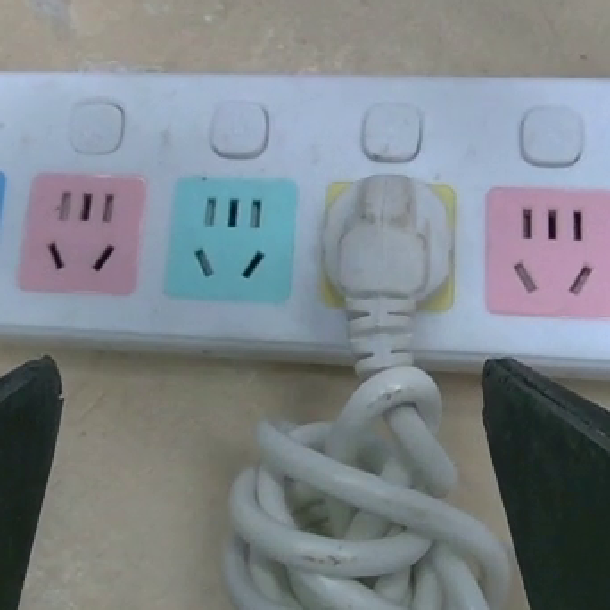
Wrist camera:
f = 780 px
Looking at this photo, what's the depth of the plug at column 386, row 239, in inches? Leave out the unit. 6.8
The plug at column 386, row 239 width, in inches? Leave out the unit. 1.2
